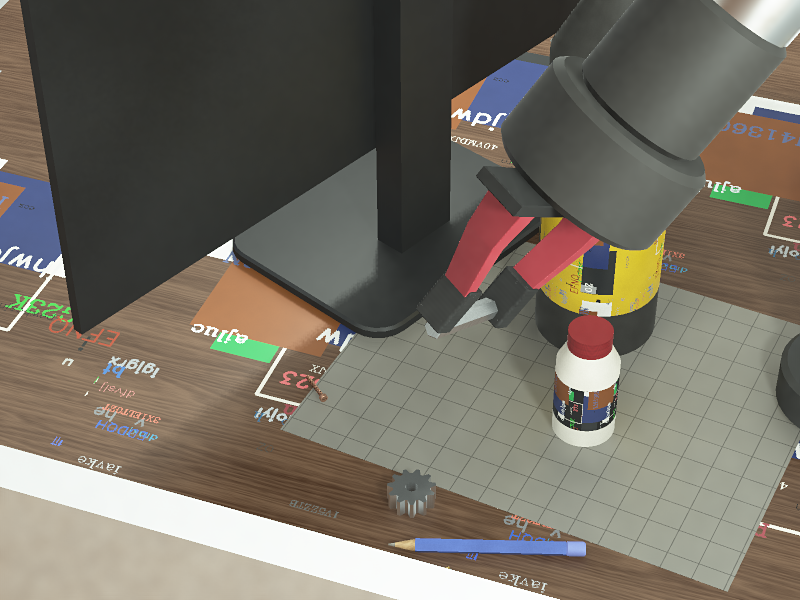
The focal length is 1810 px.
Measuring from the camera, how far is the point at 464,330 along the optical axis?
1319 mm

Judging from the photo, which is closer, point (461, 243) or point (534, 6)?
point (461, 243)

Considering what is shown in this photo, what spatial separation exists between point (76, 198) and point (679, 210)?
1.637ft

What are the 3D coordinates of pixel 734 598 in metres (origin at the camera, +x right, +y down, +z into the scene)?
(0.209, 0.186, 1.128)

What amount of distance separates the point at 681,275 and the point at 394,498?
1.054 feet

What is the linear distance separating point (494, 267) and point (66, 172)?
39.4 centimetres

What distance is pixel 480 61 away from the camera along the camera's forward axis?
4.539ft

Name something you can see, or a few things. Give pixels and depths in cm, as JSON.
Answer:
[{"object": "gear", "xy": [411, 493], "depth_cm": 118.0}, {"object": "pencil", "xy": [493, 547], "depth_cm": 115.1}]

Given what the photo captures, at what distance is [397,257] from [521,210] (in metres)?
0.677

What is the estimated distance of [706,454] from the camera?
1222mm

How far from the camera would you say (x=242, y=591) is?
686 millimetres

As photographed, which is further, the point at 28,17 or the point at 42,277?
the point at 42,277

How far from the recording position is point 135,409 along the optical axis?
125.9 cm

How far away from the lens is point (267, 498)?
1.194 m

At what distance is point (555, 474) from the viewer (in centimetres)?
120.9

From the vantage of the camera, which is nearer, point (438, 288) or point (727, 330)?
point (438, 288)

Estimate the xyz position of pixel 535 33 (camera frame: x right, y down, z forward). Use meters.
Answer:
(0.107, -0.210, 1.424)

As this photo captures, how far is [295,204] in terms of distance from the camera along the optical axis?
1.418 meters
